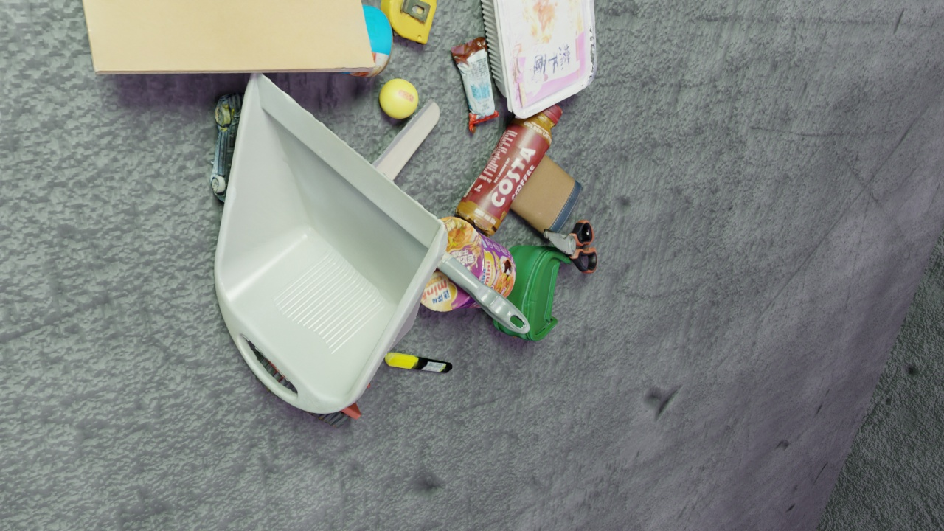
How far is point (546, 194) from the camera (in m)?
0.887
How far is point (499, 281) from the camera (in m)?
0.931
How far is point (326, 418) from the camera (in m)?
0.738
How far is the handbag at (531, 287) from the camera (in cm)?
93.4
